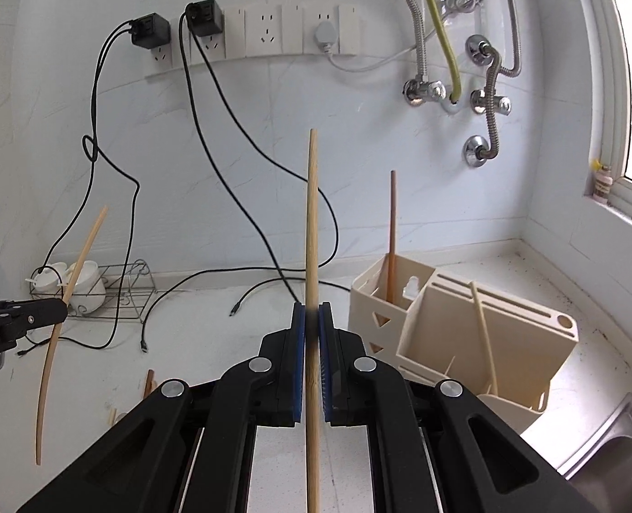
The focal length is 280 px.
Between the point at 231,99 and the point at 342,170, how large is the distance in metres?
0.21

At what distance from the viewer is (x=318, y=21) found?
31.0 cm

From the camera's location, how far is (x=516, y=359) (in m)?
0.19

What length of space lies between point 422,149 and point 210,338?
477 mm

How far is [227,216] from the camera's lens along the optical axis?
1.519ft

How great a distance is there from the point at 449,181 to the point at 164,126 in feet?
1.71

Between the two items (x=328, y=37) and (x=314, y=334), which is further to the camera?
(x=328, y=37)

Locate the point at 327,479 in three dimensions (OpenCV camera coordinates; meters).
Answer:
(0.013, 0.230, 0.220)

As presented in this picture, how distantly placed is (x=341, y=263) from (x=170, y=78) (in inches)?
17.70

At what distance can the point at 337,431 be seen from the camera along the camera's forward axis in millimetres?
273

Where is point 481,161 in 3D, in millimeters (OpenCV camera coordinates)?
(327, -183, 457)

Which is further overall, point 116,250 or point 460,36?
point 116,250

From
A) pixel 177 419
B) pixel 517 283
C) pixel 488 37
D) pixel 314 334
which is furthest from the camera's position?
pixel 517 283

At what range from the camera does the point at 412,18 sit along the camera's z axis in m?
0.32

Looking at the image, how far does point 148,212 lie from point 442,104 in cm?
55.8

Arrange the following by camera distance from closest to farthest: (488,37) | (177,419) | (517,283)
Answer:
(177,419), (488,37), (517,283)

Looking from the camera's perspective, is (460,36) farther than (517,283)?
No

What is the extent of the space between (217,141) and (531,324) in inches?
18.34

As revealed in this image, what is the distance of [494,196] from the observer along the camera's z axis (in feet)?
1.69

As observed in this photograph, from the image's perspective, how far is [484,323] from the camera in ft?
0.67

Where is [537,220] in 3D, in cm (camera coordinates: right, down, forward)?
(54.4, -8.0, 52.5)

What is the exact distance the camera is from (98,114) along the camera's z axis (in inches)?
12.84

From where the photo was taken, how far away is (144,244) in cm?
46.3
